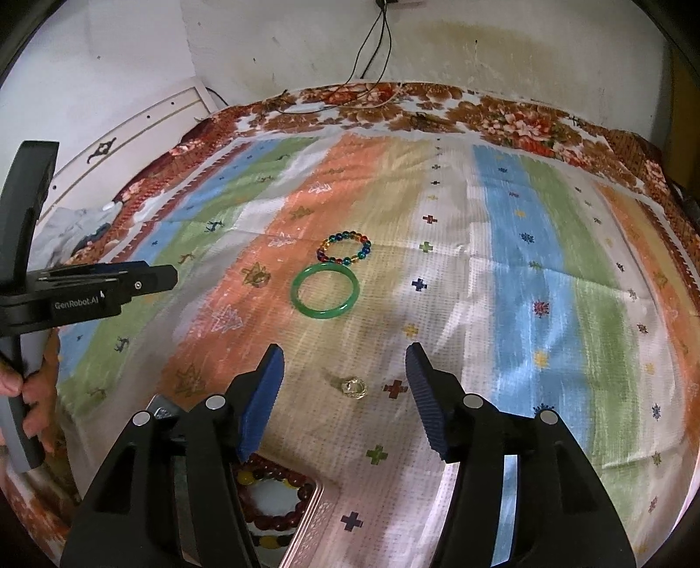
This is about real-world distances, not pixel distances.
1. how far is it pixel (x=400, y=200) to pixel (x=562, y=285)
approximately 259 millimeters
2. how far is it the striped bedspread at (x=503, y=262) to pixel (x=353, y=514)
approximately 296 millimeters
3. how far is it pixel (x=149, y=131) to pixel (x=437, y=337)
approximately 1213 millimeters
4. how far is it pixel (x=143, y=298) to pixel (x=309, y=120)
approximately 710 millimeters
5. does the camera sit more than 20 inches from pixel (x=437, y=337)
no
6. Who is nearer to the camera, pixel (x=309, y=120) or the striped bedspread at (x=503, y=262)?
the striped bedspread at (x=503, y=262)
